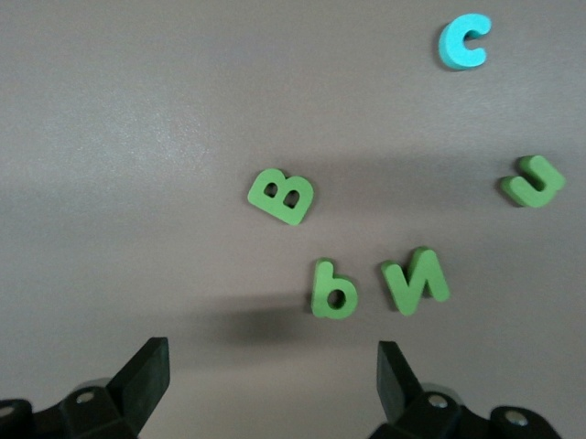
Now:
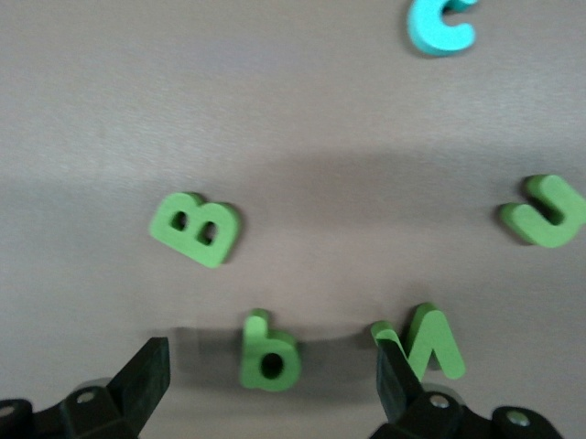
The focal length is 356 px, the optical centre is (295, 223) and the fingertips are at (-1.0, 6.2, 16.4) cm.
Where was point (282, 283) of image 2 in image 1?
[343, 236]
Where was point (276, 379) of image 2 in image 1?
[340, 309]
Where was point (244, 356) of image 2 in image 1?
[316, 293]
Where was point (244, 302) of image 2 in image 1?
[316, 251]
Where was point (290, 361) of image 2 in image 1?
[350, 295]
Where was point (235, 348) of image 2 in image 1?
[309, 286]
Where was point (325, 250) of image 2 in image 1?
[374, 212]
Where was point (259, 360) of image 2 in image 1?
[327, 295]
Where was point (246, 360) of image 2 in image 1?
[317, 296]
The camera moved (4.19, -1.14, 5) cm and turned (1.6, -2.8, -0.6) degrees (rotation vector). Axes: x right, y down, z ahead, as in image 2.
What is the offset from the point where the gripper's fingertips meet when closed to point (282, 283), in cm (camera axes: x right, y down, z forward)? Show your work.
In image 1: (343, 236)
Lens distortion: small
With the camera's turn undone = (343, 236) rotated by (-1.6, 2.8, 0.6) degrees = (361, 247)
Disparity in x = 361 - 282 = 79 px
Pixels from centre = 361 - 295 = 66 px
Depth = (focal length × move right - pixels from centre × move ahead) / disparity = (356 × 4.19 - 66 × 5) / 79 = (1491.64 - 330) / 79 = 1161.64 / 79 = 14.7 cm
Right of the camera = (x - centre x) × depth / focal length = (282 - 295) × 14.7 / 356 = -0.5 cm
Down from the camera = (y - centre y) × depth / focal length = (283 - 223) × 14.7 / 356 = 2.5 cm
Offset = (right, down, depth) - fingertips = (-0.5, 2.5, 14.7) - (-1.0, 6.2, 16.4) = (0.5, -3.7, -1.7) cm
Between the fingers? no
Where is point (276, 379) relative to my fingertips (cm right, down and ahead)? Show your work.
In image 1: (340, 309)
Lens distortion: small
With the camera's turn undone = (340, 309) rotated by (-1.6, 2.8, 0.6) degrees = (357, 321)
Disparity in x = 357 - 276 = 81 px
Pixels from centre = 357 - 295 = 62 px
Depth = (focal length × move right - pixels from centre × move ahead) / disparity = (356 × 4.19 - 62 × 5) / 81 = (1491.64 - 310) / 81 = 1181.64 / 81 = 14.6 cm
Right of the camera = (x - centre x) × depth / focal length = (276 - 295) × 14.6 / 356 = -0.8 cm
Down from the camera = (y - centre y) × depth / focal length = (379 - 223) × 14.6 / 356 = 6.4 cm
Offset = (right, down, depth) - fingertips = (-0.8, 6.4, 14.6) - (-1.0, 6.2, 16.4) = (0.2, 0.2, -1.8) cm
Between the fingers? yes
